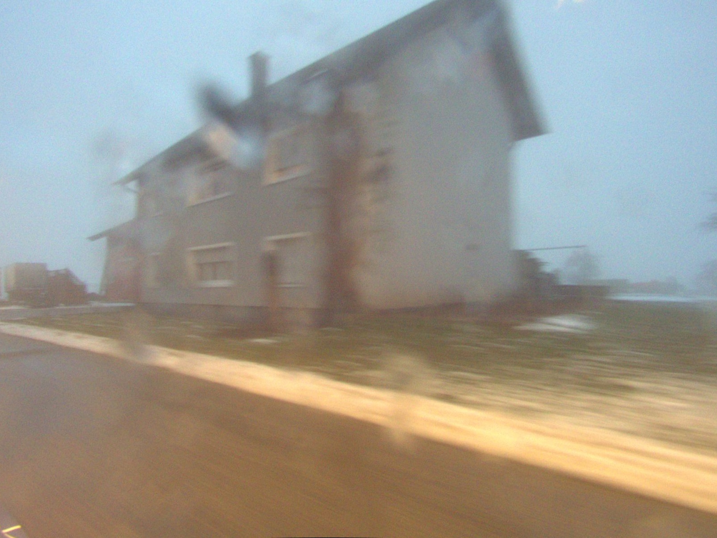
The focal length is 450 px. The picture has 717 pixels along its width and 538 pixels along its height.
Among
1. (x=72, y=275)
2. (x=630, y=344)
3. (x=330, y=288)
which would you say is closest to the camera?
(x=630, y=344)

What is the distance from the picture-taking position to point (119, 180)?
1741 cm

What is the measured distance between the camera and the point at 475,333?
756 centimetres

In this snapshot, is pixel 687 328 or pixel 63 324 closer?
pixel 687 328

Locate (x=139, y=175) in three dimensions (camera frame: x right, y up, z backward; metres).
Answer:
(-8.52, 3.56, -16.88)

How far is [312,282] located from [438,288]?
14.3 feet

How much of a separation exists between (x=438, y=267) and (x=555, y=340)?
21.9 ft

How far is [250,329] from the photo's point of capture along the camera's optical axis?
31.9 feet

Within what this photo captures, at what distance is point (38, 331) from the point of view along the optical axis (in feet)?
35.2

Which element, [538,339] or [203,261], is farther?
[203,261]

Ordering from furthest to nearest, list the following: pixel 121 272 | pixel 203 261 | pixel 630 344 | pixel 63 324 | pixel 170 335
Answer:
pixel 121 272 > pixel 203 261 > pixel 63 324 > pixel 170 335 > pixel 630 344

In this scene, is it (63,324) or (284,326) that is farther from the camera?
(63,324)

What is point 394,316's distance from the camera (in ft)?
30.7

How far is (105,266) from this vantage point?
108ft

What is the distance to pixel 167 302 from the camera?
52.4 feet

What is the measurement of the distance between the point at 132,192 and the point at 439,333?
15106 mm

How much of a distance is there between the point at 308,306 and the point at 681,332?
7.36 meters

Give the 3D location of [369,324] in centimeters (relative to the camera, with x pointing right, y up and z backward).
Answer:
(21, -108, -894)

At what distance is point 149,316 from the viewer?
47.0 ft

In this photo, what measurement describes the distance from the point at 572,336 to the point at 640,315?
4838mm

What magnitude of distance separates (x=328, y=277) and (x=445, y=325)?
3.42 m

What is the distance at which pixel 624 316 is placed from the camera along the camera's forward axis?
1011 centimetres

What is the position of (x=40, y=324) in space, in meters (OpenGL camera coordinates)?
(-9.05, -1.54, -12.17)
